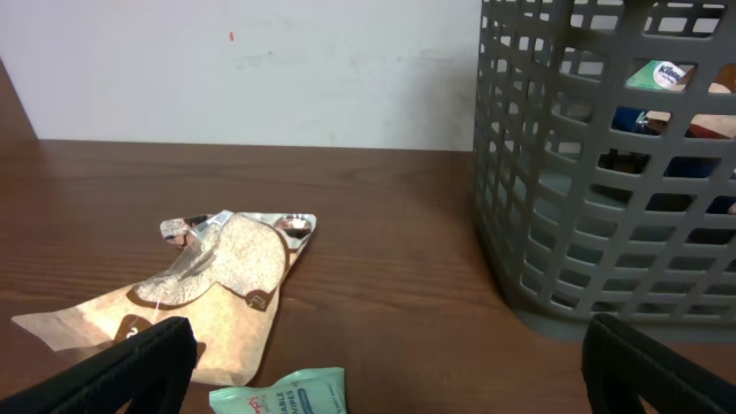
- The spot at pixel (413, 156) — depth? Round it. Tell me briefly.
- In camera coordinates, the spot at pixel (413, 156) has a depth of 23 inches.
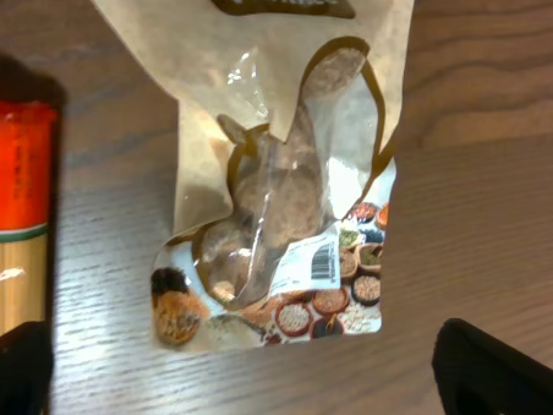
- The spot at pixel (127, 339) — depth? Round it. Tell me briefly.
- In camera coordinates, the spot at pixel (127, 339) has a depth of 9 inches.
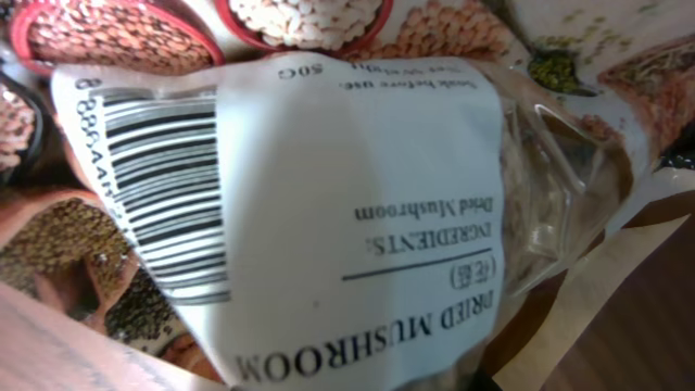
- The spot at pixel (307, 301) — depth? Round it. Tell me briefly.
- In camera coordinates, the spot at pixel (307, 301) has a depth of 2 inches.
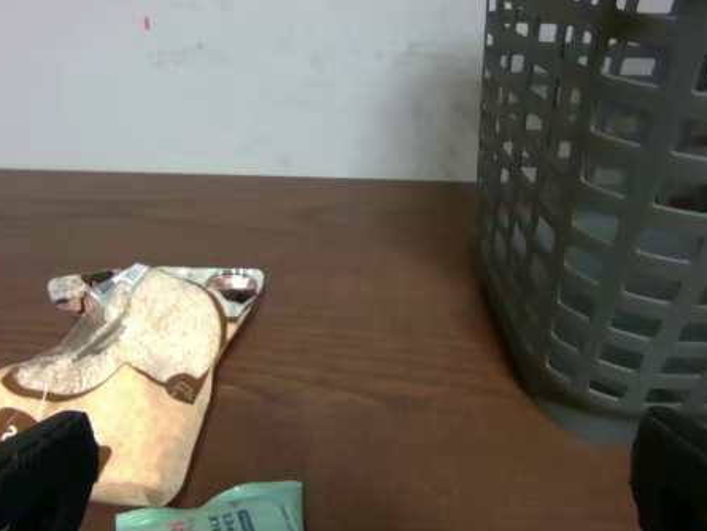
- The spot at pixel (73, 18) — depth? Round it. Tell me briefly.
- In camera coordinates, the spot at pixel (73, 18) has a depth of 20 inches.
